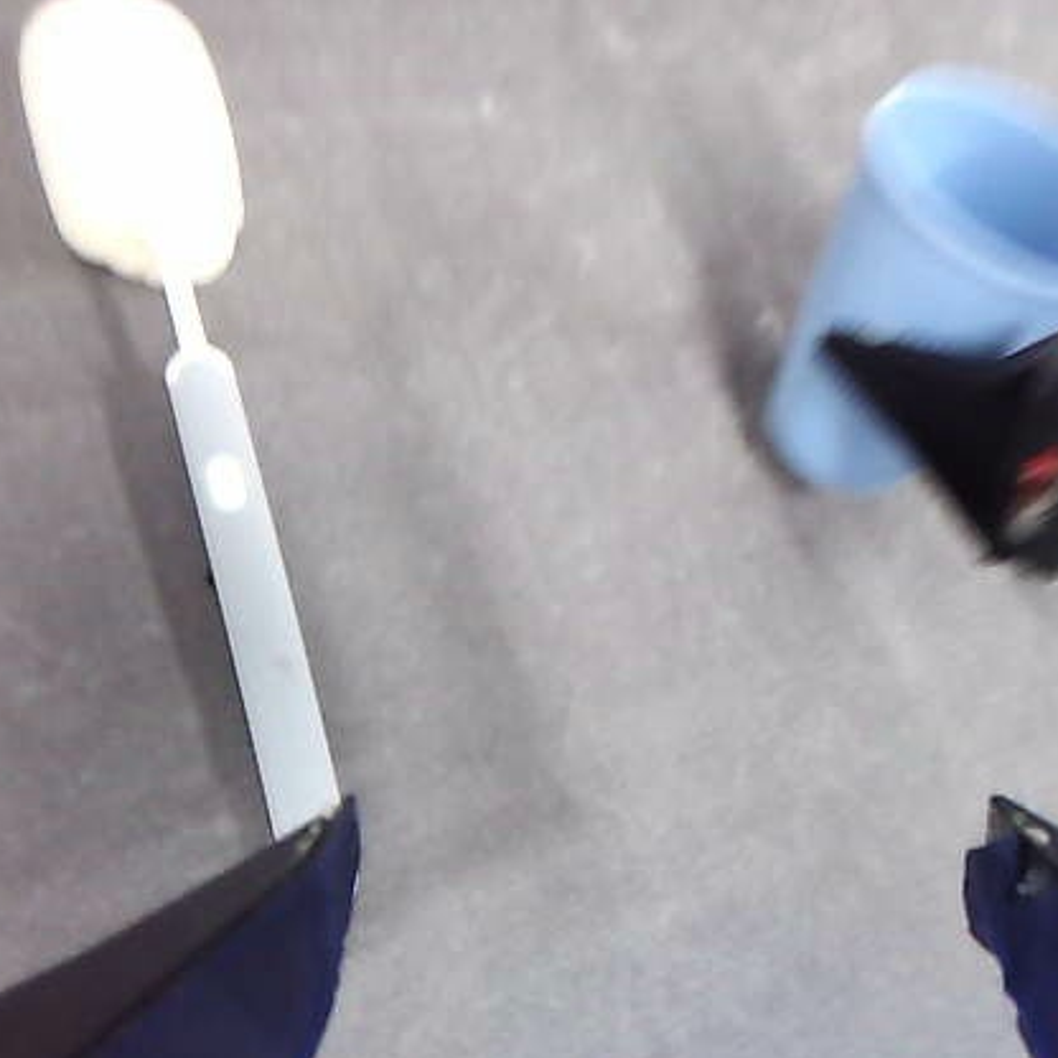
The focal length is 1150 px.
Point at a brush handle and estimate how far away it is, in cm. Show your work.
Location: (242, 558)
Endpoints: (219, 596), (285, 580)
Apparent size = √((285 - 219)² + (596 - 580)²) = 68 px
True size ≈ 1.8 cm
Distance from the camera = focal length · true size / apparent size = 1150 · 1.8 / 68 = 30.4 cm
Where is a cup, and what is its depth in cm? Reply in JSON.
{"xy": [957, 247], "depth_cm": 31.4}
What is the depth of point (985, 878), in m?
0.113
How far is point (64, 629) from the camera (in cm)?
32.0
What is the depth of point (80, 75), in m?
0.337
